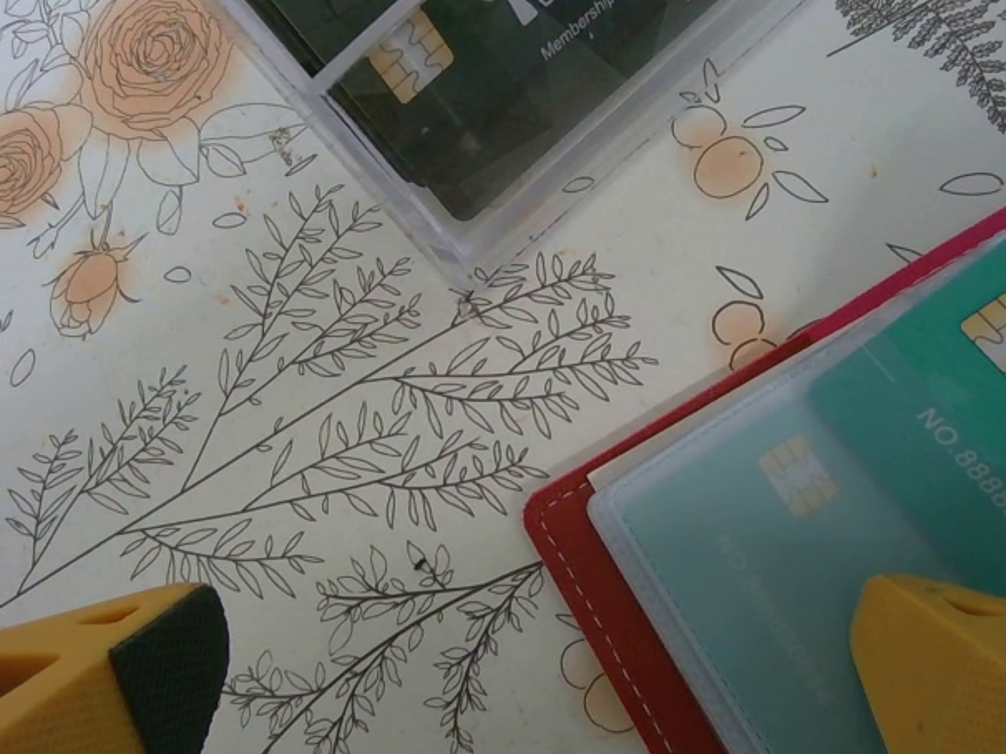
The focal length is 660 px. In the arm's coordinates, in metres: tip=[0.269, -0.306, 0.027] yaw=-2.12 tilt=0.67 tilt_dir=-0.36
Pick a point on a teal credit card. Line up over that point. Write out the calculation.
Teal credit card: at (902, 452)
Where the gripper would land: (553, 597)
Error right in the image ≈ 0.055 m
Error up in the image ≈ 0.022 m
Image right, in the arm's axes = (cos(yaw), sin(yaw)) = (cos(-2.12), sin(-2.12)) = (-0.522, -0.853)
Image up, in the arm's axes = (-sin(yaw), cos(yaw)) = (0.853, -0.522)
Move = error right · image right + error up · image up = 0.055 · (-0.522, -0.853) + 0.022 · (0.853, -0.522) = (-0.010, -0.058) m
New position = tip + move = (0.269, -0.306) + (-0.010, -0.058) = (0.259, -0.364) m
Distance to move = √((-0.010)² + (-0.058)²) = 0.059 m
Lined up already (within 0.02 m)? 0.059 ≥ 0.02, so no
